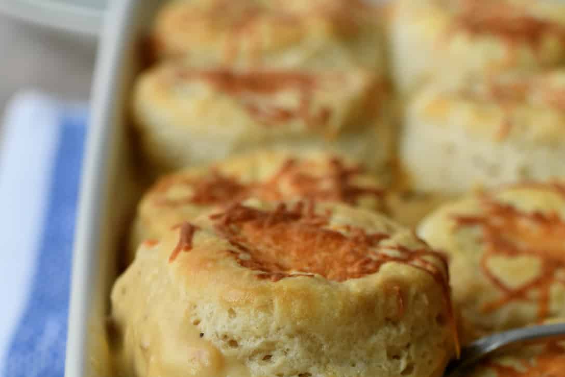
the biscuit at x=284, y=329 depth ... 12.7in
